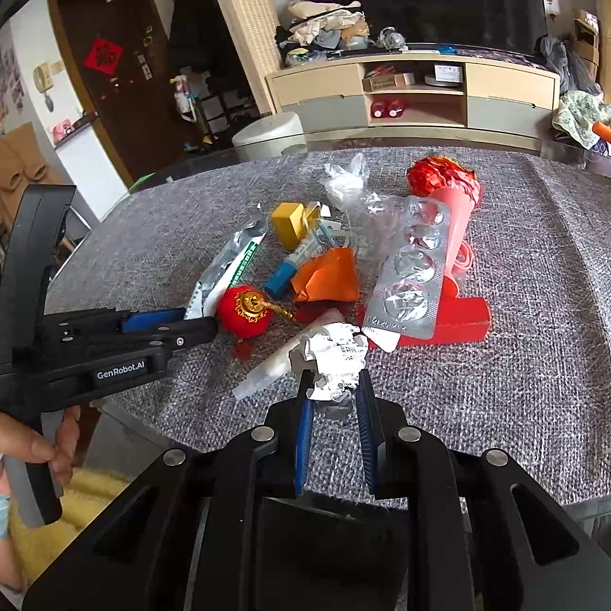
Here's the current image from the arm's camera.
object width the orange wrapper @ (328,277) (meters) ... 0.041
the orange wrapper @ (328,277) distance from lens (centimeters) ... 18.5
